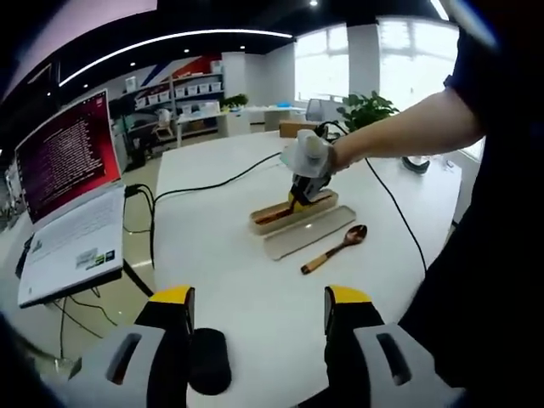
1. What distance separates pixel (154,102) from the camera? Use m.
3.033 m
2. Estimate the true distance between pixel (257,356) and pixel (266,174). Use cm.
52.7 cm
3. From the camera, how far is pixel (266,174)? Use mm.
605 mm
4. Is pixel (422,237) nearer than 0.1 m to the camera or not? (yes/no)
no
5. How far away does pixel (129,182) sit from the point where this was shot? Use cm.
222.5 cm
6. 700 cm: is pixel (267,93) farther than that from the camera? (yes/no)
no
